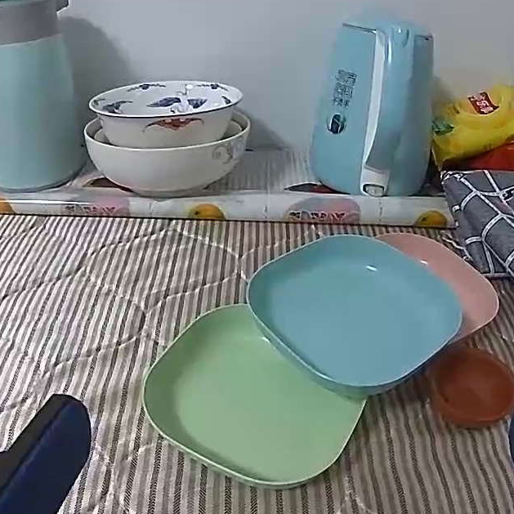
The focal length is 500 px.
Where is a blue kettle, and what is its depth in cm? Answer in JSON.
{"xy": [376, 113], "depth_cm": 49.9}
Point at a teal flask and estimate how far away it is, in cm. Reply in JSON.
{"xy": [29, 97], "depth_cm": 48.9}
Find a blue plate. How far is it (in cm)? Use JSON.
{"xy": [351, 314], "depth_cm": 37.8}
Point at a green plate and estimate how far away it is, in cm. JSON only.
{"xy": [229, 416], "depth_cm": 33.4}
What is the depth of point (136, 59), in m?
0.61
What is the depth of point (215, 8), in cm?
58.3
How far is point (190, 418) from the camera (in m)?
0.33
